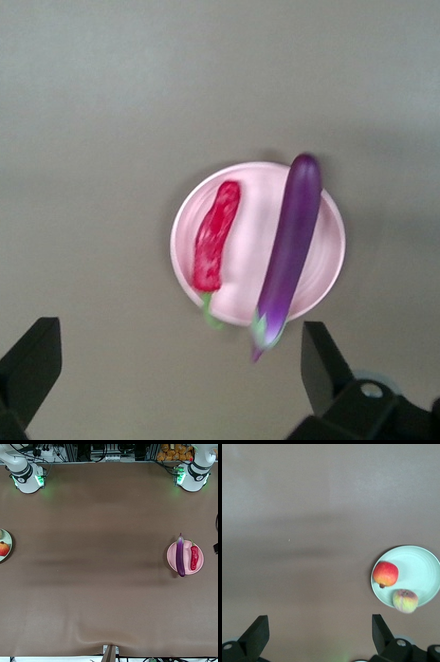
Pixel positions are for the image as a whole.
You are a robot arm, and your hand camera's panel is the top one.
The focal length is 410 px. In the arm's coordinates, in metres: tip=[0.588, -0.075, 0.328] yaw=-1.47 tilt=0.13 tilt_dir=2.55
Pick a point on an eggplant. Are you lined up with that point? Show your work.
Eggplant: pixel (291, 246)
Where the gripper would land: (220, 195)
Offset right in the picture ≈ 0.074 m
Offset up in the picture ≈ -0.049 m
Picture right, in the arm's axes = (cos(yaw), sin(yaw)) = (cos(-1.47), sin(-1.47)) = (0.101, -0.995)
Picture up, in the arm's axes = (-sin(yaw), cos(yaw)) = (0.995, 0.101)
Move = offset right × picture right + offset up × picture up = 0.074 × (0.101, -0.995) + (-0.049) × (0.995, 0.101) = (-0.041, -0.079) m
Goal = tip + move = (0.588, -0.075) + (-0.041, -0.079) = (0.547, -0.154) m
Distance to move = √((-0.041)² + (-0.079)²) = 0.089 m
Lined up (within 0.02 m)? 0.089 ≥ 0.02, so no
